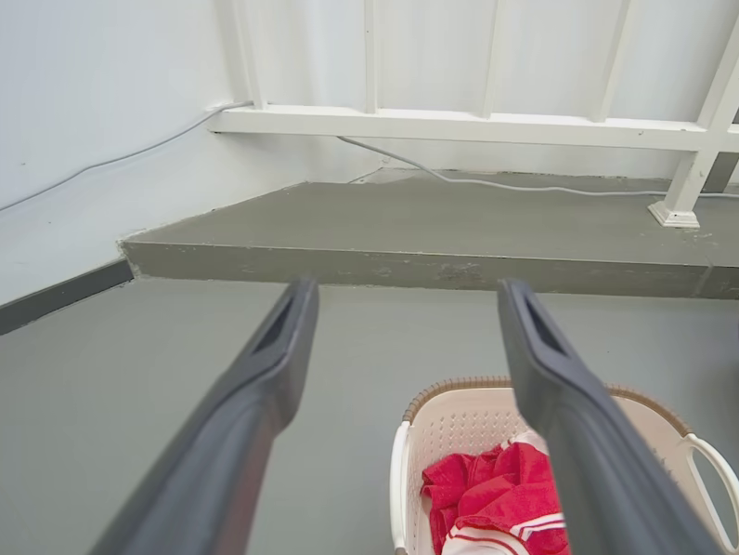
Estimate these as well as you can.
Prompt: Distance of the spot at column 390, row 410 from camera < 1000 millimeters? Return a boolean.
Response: True

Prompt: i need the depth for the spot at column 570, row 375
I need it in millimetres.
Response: About 73 millimeters.

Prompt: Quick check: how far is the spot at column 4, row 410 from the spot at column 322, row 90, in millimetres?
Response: About 730 millimeters.

